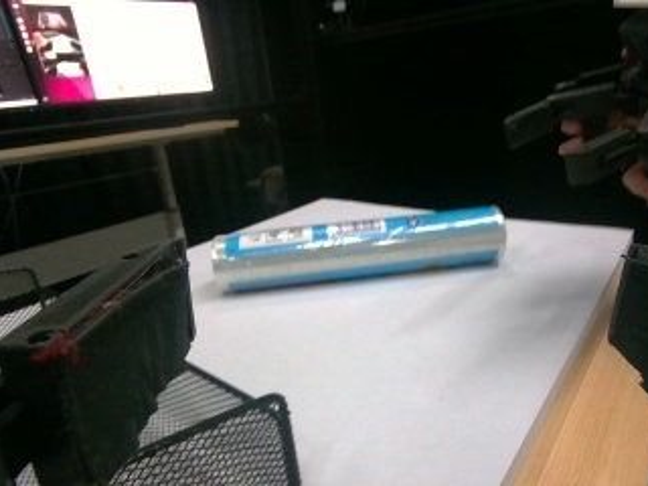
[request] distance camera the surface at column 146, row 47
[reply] Close to 166.2 centimeters.
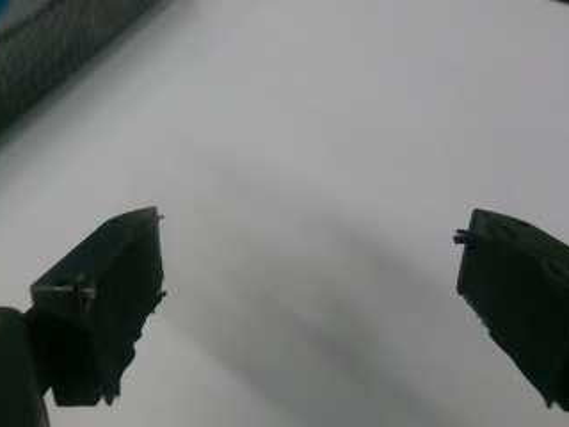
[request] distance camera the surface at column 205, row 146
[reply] Close to 25.2 centimeters.
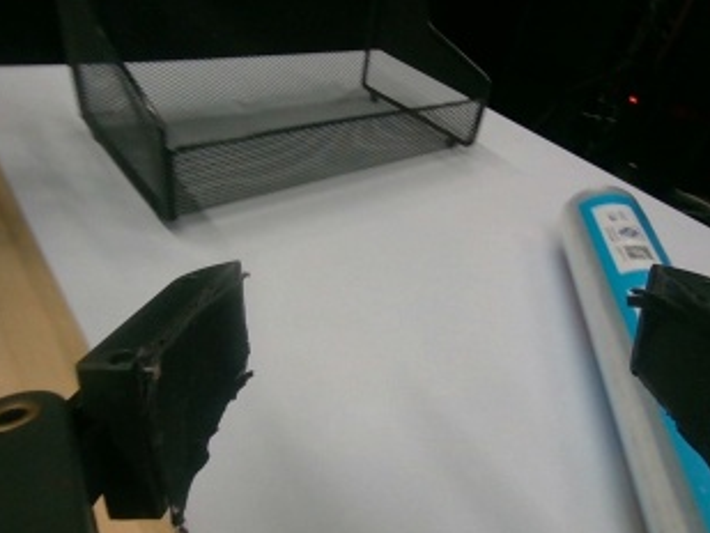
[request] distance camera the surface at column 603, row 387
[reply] Close to 28.0 centimeters.
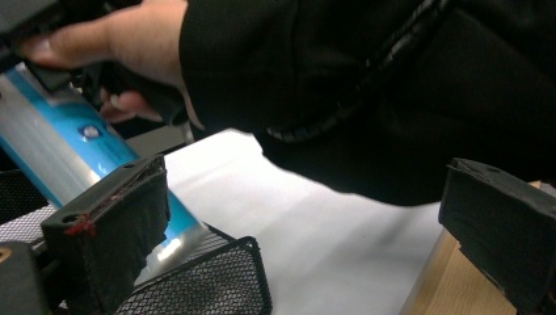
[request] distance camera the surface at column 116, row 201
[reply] Close to 6.5 centimeters.
